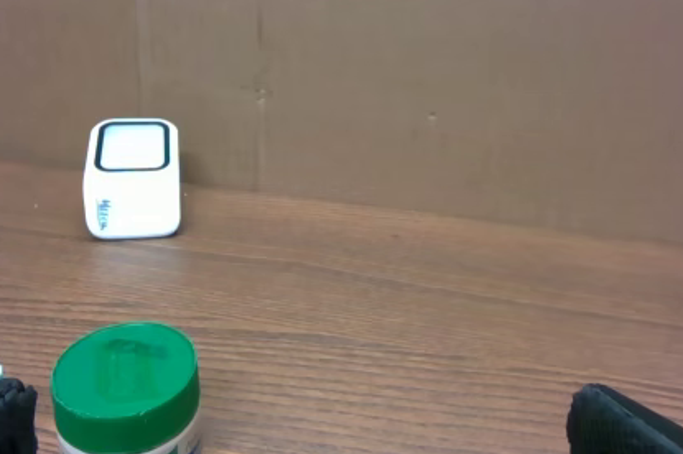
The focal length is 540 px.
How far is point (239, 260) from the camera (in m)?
0.509
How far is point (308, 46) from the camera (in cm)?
58.1
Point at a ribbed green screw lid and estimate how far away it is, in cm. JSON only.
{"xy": [127, 369], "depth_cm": 24.7}
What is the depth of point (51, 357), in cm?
37.0
